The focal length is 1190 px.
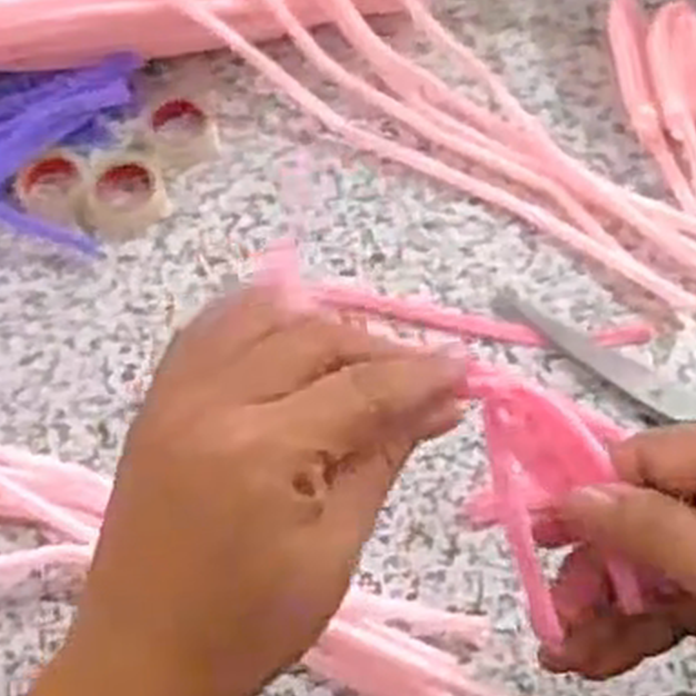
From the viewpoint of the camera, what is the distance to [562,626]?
0.362 m

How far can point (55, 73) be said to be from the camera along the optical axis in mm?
559

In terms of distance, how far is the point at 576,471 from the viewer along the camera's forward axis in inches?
13.92

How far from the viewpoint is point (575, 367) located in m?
0.508

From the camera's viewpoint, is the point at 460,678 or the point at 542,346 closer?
the point at 460,678

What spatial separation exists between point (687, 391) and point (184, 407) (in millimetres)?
256

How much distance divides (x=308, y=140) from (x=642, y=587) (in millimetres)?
280

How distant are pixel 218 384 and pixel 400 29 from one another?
313mm

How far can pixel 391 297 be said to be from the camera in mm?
523

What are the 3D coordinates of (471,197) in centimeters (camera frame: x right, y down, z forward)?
(5.7, -7.0, 54.4)

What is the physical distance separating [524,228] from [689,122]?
9.2 centimetres

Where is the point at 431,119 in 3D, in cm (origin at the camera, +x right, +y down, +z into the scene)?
(4.0, -10.9, 55.9)

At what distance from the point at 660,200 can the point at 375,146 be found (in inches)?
5.25

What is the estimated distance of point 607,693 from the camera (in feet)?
1.483

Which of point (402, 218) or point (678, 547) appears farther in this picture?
point (402, 218)

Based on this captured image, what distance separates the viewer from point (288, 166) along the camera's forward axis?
0.556 m

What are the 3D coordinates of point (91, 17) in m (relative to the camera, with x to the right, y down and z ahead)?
(-0.122, -0.157, 0.551)

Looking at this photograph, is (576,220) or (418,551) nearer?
(418,551)

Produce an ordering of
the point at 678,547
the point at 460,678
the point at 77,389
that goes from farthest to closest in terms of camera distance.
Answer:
the point at 77,389 → the point at 460,678 → the point at 678,547

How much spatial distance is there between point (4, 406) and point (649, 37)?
1.133ft

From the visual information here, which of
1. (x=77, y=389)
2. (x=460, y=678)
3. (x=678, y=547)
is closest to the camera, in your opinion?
(x=678, y=547)

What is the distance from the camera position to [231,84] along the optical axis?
1.889ft

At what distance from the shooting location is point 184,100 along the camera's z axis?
559 mm
